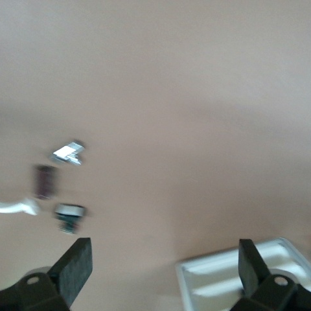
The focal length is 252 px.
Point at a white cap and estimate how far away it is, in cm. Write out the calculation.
Position in the image: (70, 214)
Edges: (68, 232), (71, 204)
Apparent span = √((71 - 68)² + (232 - 204)²) = 28 px
Physical span ≈ 6.1 cm
Depth = focal length · physical span / apparent span = 252 · 6.1 / 28 = 54.9 cm
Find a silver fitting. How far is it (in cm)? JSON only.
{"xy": [69, 152], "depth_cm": 47.4}
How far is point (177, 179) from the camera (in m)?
0.545
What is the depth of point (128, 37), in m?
0.434
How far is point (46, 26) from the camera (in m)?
0.408
